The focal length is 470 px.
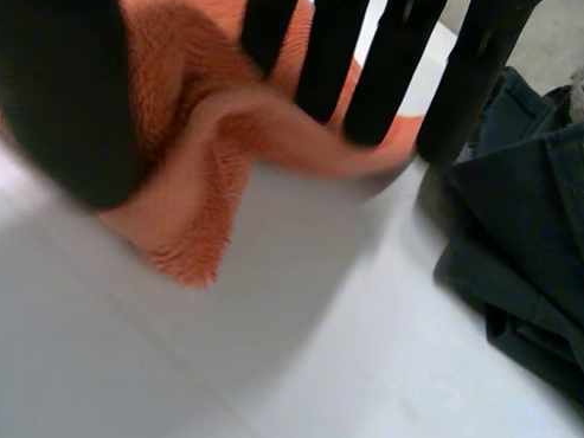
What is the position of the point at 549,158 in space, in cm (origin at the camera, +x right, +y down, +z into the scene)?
(8.3, -2.0, 15.2)

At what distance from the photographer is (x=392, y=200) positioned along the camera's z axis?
0.698ft

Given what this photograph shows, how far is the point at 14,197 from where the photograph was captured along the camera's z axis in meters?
0.117

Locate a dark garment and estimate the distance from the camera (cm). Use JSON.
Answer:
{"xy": [564, 246], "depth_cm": 15.6}

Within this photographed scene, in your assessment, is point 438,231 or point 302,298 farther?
point 438,231

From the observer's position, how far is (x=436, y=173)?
0.250 meters

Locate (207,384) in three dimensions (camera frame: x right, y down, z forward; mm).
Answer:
(-21, 41, 116)

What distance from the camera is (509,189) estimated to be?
165 millimetres

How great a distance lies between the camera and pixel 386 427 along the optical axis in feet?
0.448

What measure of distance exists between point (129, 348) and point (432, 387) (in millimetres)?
98

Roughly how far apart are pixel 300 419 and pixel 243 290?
0.125 feet

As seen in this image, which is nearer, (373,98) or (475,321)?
(373,98)

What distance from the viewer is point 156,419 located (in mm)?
105

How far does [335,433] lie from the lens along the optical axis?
126mm

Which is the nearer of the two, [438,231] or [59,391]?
[59,391]

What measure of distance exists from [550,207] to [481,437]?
7.7 centimetres

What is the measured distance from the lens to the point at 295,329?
14.0 cm

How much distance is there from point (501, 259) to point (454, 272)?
0.020 m
